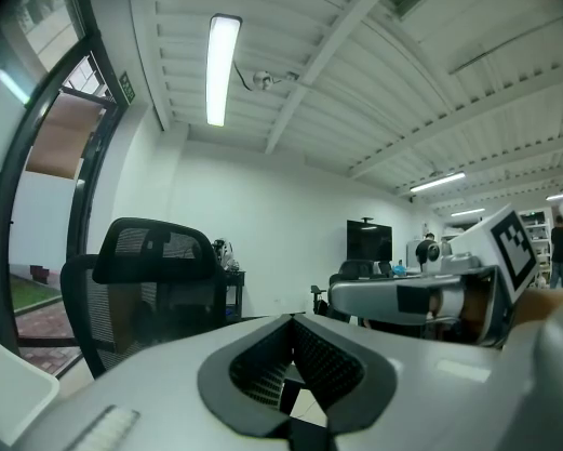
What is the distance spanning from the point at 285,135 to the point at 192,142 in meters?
1.435

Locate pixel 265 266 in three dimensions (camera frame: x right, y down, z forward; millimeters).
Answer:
(-242, 599, 2336)

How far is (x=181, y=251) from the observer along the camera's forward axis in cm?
46.2

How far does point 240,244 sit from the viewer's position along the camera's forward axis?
226.1 centimetres

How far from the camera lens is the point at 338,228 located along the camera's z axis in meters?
2.866

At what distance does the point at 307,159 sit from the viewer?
2.875 m

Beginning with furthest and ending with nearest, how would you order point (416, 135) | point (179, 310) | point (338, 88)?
point (416, 135) → point (338, 88) → point (179, 310)

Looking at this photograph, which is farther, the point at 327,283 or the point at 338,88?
the point at 327,283

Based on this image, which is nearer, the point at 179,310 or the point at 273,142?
the point at 179,310

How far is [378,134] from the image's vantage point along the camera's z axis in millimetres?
2094

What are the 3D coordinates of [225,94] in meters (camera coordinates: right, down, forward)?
(-0.522, -1.188, 1.248)

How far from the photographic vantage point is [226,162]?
93.52 inches

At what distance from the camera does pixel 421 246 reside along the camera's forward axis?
2.533 m

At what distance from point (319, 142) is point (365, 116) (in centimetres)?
87.3

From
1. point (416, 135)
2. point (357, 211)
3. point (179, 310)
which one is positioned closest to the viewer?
point (179, 310)

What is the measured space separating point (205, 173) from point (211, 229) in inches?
32.57

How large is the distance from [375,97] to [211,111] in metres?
1.837

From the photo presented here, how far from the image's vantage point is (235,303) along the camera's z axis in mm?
2022

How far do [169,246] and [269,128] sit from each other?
7.836 feet

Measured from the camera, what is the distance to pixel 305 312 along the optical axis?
7.978ft

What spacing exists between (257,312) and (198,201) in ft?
5.855

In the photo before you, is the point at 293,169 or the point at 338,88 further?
the point at 293,169

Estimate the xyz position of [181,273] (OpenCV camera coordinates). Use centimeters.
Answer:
(-31.2, 14.2, 45.2)
